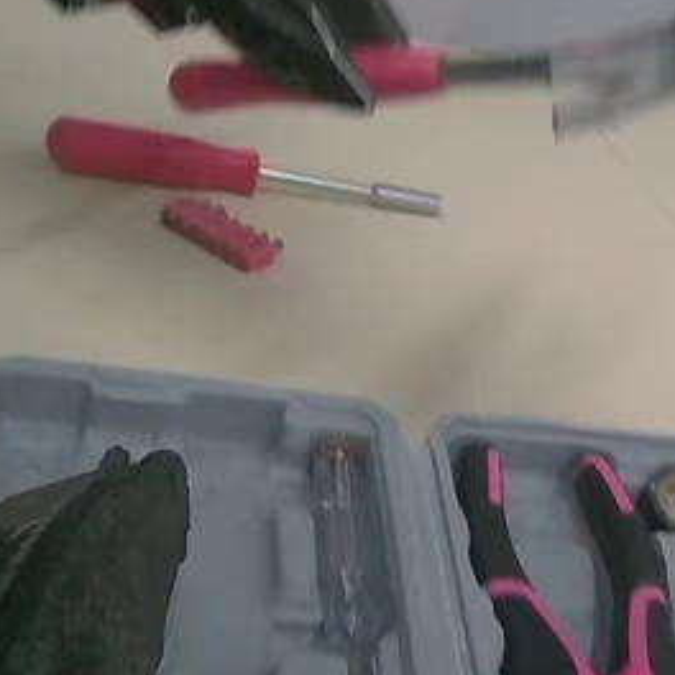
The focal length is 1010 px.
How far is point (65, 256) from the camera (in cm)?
35.2
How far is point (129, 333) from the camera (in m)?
0.32
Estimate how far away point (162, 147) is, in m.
0.41
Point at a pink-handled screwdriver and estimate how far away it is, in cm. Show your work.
Pixel: (88, 147)
Edges: (46, 141), (440, 201)
Size in the image = √((440 - 46)² + (201 - 141)²) = 399 px
Real size ≈ 16.9 cm
Distance = focal length · real size / size in the image = 1010 · 16.9 / 399 = 42.8 cm
